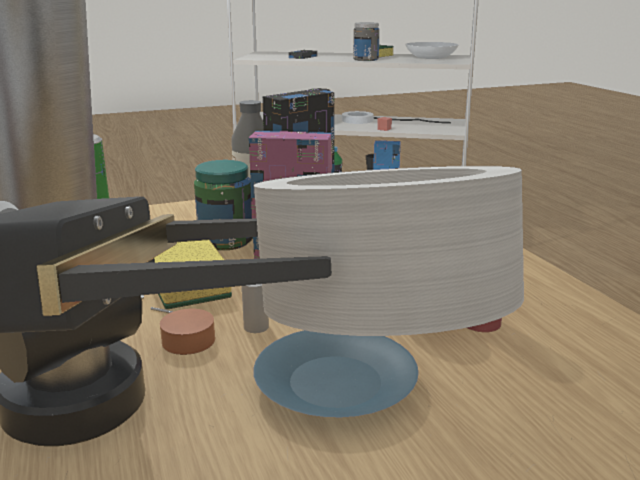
Say how far the plate at (335, 373) is from the jar at (223, 196). Tell me briefly.
Answer:
Straight line: 32.7 cm.
what depth is the plate at (335, 373) at
Tell me briefly.
Answer:
Approximately 59.2 cm.
Find the depth of the jar at (223, 196). Answer in a sentence.
Answer:
I'd say 83.5 cm.
is the cylinder at (254, 309) further away than 50 cm from cam
(yes/no)
Answer:
yes
How far is the spot at (346, 149) to the cylinder at (254, 309)? Tell me briefly.
Answer:
approx 343.4 cm
How much farther from the camera is the spot at (630, 205) than the spot at (49, 19)? Answer in a sentence.
Answer:
Depth difference is 263.0 cm.
